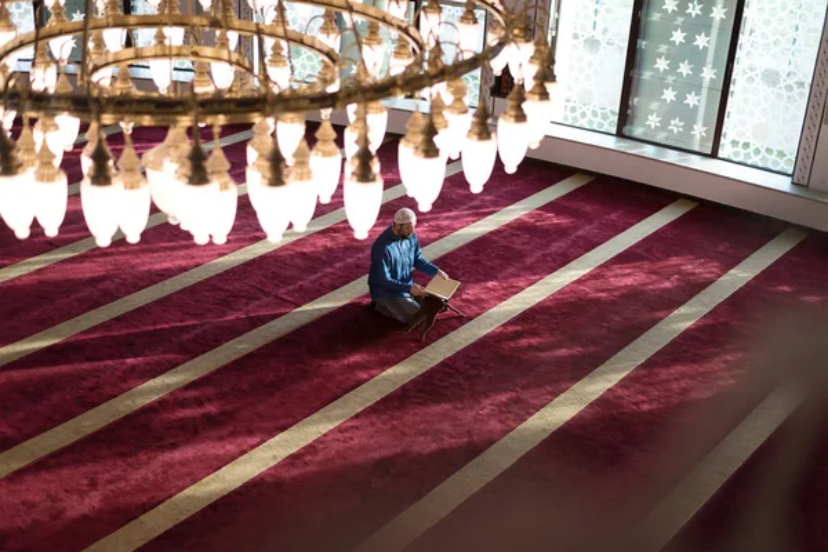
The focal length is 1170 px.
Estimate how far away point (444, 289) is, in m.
6.73
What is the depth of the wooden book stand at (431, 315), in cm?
670.7
